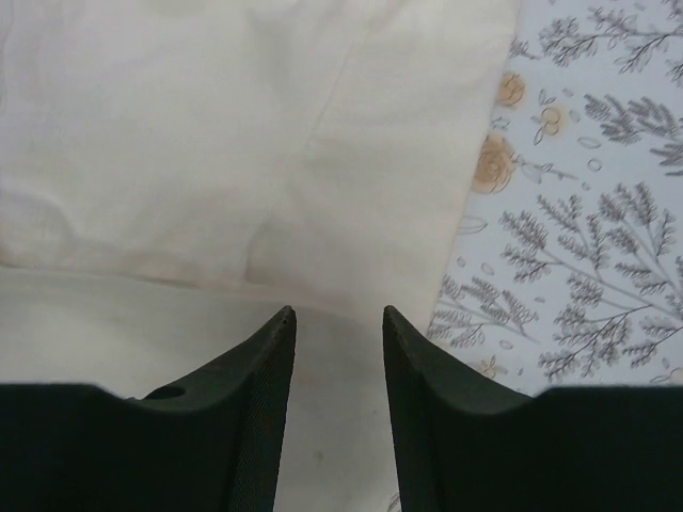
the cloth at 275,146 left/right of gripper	left
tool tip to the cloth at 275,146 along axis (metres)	0.09
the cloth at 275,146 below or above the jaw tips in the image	above
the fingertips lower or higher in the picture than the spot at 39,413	higher
